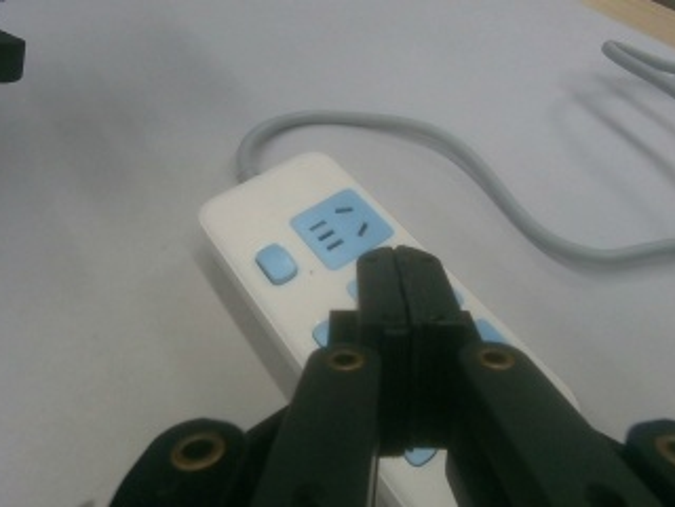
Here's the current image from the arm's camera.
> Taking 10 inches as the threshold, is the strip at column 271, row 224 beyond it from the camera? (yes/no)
No
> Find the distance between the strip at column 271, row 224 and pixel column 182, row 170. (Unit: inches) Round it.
About 4 inches
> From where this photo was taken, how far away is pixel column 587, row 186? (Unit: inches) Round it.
About 10 inches
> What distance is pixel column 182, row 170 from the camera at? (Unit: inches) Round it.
About 10 inches
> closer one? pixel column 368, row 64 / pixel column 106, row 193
Pixel column 106, row 193
